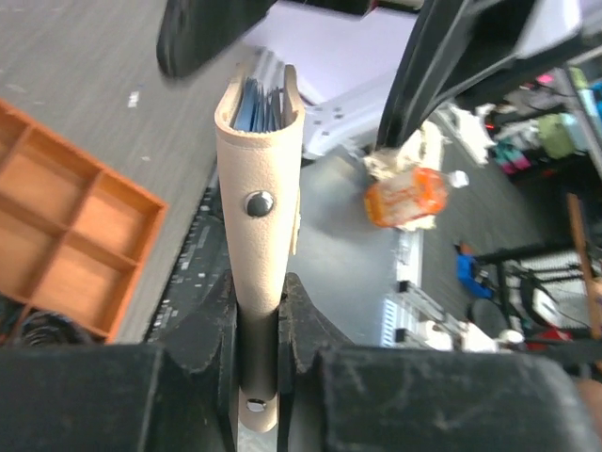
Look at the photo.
From where this photo was taken, how far away is the spot at (465, 162) in cm? A rough figure will do. Answer in JSON.
=> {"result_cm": 147}
How far does the spot at (19, 154) lie from the point of view of this shot in cm? A rough figure will do. Answer in JSON.
=> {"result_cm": 42}
Is the spot at (300, 242) less than 50 cm away from where the picture was taken? Answer in JSON.
=> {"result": false}
how far away is the spot at (567, 70) from the camera in this shot
[cm] A rough figure will do. Answer in JSON.
=> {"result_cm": 86}
Determine the distance from the spot at (243, 360) to the spot at (465, 162). [cm] A rough figure will do. Answer in JSON.
=> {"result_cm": 149}
